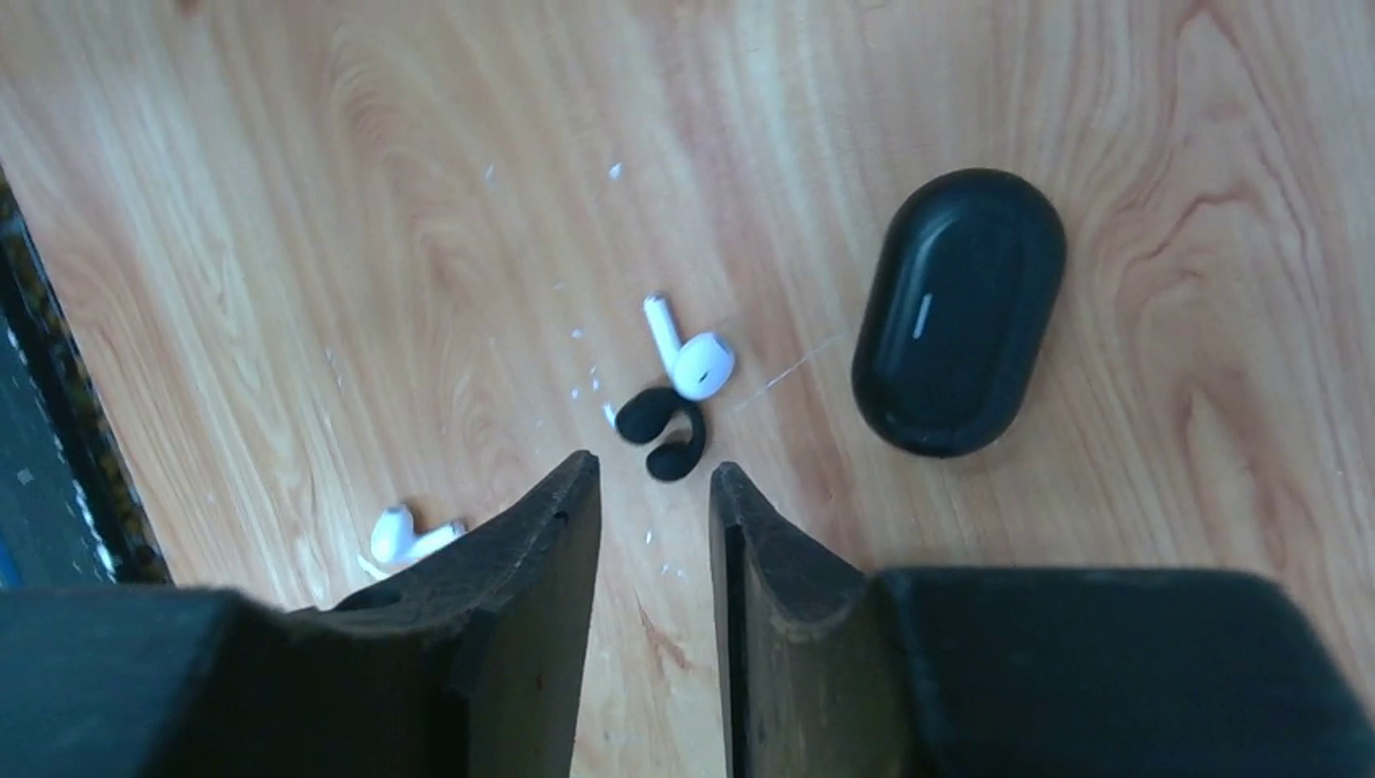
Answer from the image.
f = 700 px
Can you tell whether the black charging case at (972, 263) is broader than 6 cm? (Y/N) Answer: N
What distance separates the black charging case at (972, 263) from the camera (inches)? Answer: 5.9
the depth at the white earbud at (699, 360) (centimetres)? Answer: 18.5
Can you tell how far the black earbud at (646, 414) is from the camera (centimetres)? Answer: 19.3
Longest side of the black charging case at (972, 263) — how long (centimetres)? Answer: 6.4
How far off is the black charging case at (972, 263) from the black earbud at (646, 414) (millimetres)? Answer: 91
